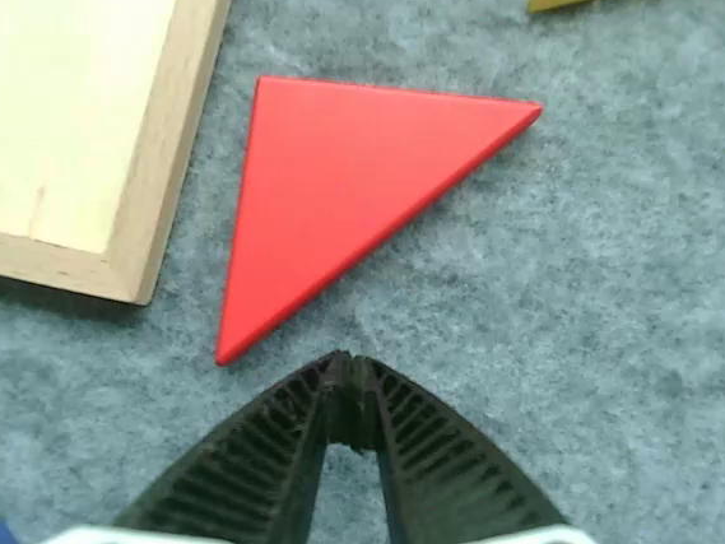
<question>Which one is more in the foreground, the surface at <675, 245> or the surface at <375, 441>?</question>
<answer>The surface at <375, 441></answer>
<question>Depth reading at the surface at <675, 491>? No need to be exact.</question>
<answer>13 cm</answer>
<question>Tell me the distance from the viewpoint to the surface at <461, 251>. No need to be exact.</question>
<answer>14 cm</answer>
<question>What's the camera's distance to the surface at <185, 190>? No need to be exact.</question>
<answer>14 cm</answer>
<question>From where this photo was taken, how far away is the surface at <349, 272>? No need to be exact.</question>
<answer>14 cm</answer>
